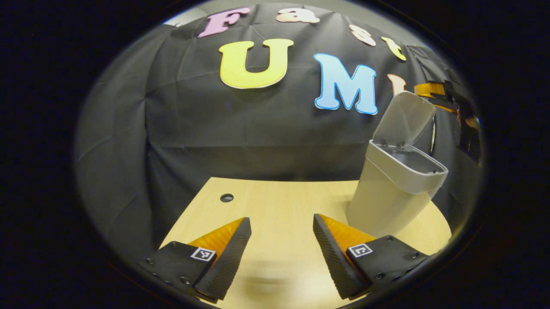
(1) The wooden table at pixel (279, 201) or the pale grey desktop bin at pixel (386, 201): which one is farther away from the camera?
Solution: wooden table
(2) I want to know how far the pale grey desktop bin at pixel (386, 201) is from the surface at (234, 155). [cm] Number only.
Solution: 66.3
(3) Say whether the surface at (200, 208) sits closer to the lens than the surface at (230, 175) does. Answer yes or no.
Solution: yes
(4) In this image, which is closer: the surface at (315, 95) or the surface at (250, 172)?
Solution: surface at (315, 95)
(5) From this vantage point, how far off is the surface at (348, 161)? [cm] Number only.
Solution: 65.8
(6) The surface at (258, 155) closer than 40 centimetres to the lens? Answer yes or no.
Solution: no
